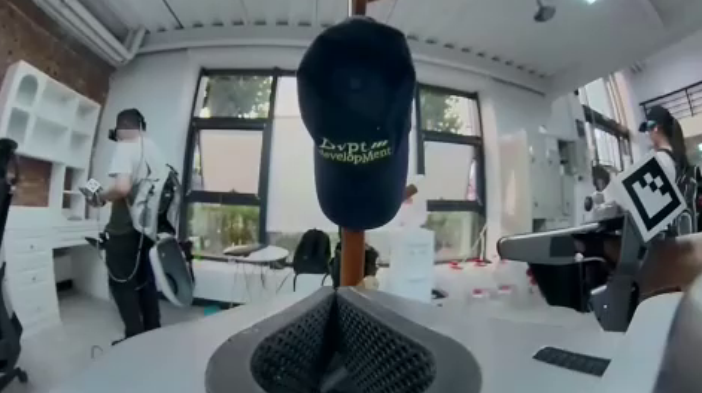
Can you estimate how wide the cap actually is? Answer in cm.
Around 12.3 centimeters, I'd say.
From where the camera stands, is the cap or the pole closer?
The cap, I think.
